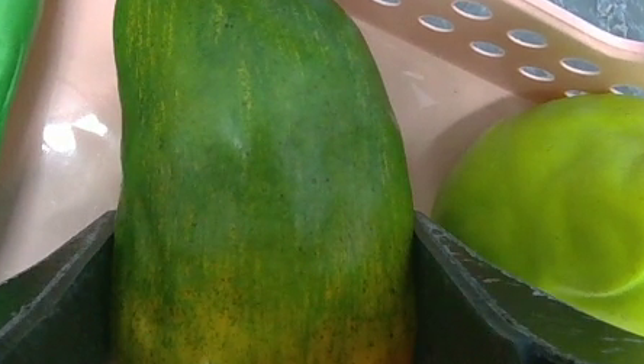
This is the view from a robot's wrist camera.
Estimate the camera's range to the point at column 77, row 193. In m, please. Approximately 0.148 meters.
Estimate the camera's range to the point at column 522, row 354. In m, please. Approximately 0.079 meters.
Estimate the camera's range to the point at column 60, row 228. In m, please. Approximately 0.148 meters.
Estimate the camera's range to the point at column 579, row 283. In m, please. Approximately 0.119 meters.
